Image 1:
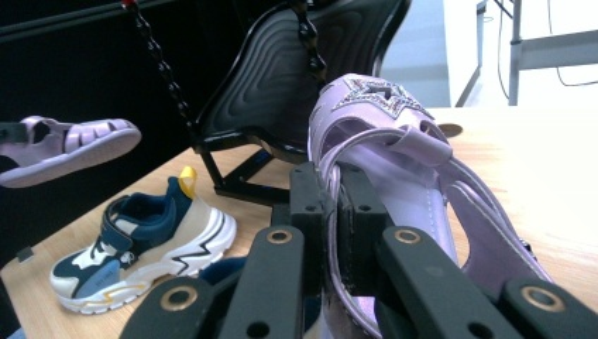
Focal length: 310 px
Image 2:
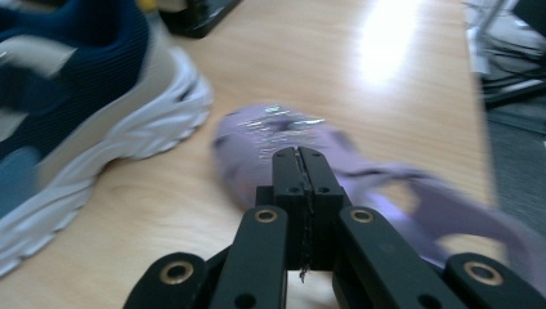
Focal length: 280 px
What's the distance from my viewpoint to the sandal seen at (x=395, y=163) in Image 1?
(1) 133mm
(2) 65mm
(1)
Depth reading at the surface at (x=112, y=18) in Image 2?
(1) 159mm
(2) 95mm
(1)
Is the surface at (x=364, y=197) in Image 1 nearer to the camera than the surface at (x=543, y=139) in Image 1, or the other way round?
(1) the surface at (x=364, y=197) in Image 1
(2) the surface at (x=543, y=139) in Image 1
(1)
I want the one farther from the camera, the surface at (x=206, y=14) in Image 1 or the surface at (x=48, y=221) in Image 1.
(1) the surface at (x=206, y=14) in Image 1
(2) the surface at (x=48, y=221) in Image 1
(1)
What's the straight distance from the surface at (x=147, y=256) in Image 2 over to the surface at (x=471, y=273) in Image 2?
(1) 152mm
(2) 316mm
(1)
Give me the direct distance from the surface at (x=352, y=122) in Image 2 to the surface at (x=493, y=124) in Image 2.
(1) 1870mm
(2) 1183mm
(2)
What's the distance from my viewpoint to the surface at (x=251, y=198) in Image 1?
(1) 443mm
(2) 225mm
(1)
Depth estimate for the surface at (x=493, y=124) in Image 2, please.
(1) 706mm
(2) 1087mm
(2)
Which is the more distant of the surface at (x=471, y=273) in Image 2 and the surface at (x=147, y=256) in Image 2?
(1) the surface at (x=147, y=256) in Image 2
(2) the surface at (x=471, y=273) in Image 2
(1)
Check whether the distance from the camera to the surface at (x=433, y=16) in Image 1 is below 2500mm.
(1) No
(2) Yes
(2)
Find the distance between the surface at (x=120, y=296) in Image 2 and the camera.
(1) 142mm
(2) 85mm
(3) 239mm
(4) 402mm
(1)
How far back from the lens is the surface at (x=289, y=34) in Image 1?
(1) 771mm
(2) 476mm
(2)
